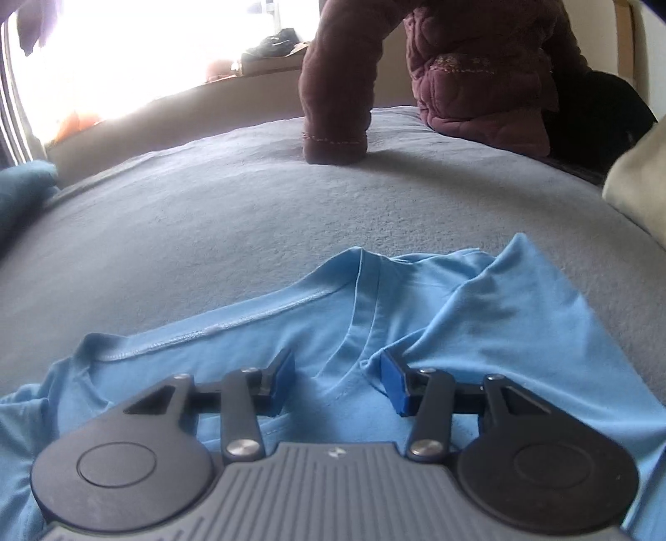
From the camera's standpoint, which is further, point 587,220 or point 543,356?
point 587,220

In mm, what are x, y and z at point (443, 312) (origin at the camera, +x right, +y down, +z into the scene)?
(59, 14, 161)

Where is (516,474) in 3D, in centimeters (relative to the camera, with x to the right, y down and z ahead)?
(3.8, 3.9, 4.8)

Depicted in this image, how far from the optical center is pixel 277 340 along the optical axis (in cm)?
17.4

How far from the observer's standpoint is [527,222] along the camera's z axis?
0.897ft

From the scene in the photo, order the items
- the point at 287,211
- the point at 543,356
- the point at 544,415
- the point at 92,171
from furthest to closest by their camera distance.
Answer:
the point at 92,171, the point at 287,211, the point at 543,356, the point at 544,415

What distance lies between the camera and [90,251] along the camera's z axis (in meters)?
0.302

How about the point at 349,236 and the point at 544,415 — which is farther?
the point at 349,236

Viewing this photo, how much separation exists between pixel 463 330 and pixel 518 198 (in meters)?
0.255

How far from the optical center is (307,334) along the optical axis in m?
0.177

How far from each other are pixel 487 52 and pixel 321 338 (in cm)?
61.3

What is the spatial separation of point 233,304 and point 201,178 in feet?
1.076

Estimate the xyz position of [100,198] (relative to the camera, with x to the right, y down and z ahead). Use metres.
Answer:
(-0.446, -0.170, 0.455)

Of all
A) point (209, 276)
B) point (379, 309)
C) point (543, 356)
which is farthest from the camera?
point (209, 276)

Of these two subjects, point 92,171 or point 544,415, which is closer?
point 544,415

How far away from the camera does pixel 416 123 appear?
643mm

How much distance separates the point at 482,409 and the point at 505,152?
542mm

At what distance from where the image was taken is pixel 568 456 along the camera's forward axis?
0.048 m

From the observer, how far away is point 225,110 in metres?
1.180

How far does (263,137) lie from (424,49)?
395 mm

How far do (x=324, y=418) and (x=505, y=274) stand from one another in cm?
14.0

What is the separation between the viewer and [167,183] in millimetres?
442

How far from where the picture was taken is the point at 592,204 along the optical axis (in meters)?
0.298
